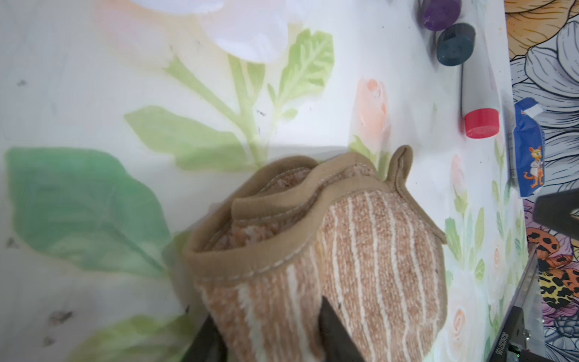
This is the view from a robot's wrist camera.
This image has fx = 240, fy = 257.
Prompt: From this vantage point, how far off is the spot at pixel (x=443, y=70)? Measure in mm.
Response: The depth is 224 millimeters.

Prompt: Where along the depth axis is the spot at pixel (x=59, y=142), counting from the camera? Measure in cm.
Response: Close to 6.2 centimeters.

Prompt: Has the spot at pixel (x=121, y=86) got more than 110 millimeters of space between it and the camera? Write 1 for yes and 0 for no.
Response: 0

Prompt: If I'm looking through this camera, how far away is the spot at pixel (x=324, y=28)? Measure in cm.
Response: Approximately 12.7 centimeters.

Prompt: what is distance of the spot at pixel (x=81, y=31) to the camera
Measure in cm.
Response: It's roughly 6.5 centimeters from the lens.

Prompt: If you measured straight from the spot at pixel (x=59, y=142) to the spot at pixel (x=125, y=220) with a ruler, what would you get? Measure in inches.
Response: Straight line: 1.0 inches.

